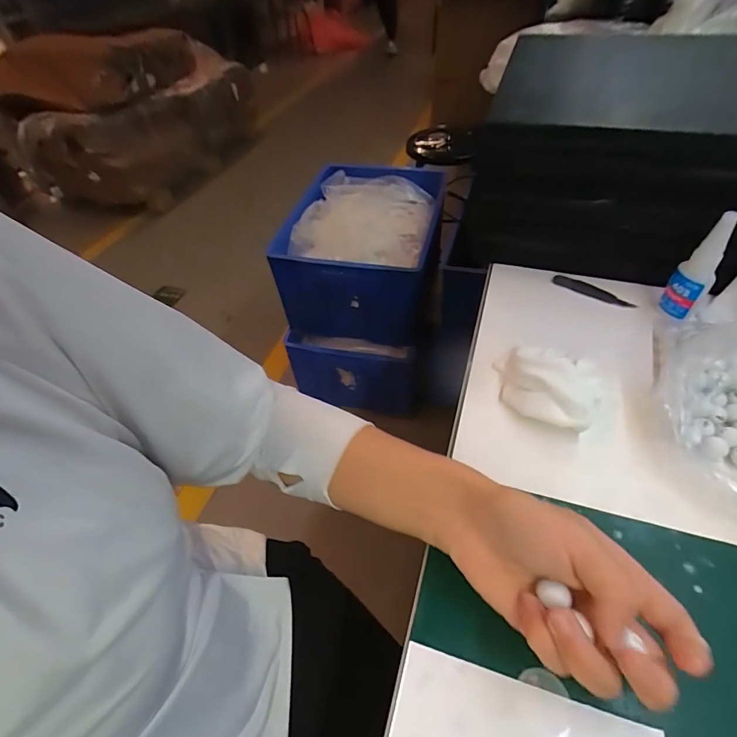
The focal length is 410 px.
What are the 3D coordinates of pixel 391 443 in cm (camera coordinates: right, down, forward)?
(1.7, 5.4, 30.2)

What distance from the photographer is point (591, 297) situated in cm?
45.6

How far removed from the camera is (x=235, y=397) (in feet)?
0.948

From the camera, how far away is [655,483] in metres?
0.314

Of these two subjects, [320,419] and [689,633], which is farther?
[320,419]

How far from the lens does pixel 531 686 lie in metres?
0.236

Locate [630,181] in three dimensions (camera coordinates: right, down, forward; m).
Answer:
(0.246, -0.175, 0.389)

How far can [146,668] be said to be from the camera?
20.1cm

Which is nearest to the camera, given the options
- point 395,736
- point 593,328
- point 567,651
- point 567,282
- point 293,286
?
point 567,651

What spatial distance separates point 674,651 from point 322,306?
1015mm

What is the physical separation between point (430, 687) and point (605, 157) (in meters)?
0.446

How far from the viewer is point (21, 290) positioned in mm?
161

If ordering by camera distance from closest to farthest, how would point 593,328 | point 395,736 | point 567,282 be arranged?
point 395,736 < point 593,328 < point 567,282

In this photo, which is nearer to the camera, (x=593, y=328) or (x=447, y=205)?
(x=593, y=328)

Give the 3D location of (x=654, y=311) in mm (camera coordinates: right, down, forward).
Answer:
(295, -58, 429)

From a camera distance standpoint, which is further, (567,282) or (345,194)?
(345,194)

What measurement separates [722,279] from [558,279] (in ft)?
0.513

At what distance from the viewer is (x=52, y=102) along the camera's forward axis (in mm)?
1929

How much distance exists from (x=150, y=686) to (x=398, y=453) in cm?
18.7

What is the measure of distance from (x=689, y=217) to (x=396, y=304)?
2.368 ft

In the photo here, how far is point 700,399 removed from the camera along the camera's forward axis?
0.334 m

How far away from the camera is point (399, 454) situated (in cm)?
29.4

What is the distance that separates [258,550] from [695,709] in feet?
1.220
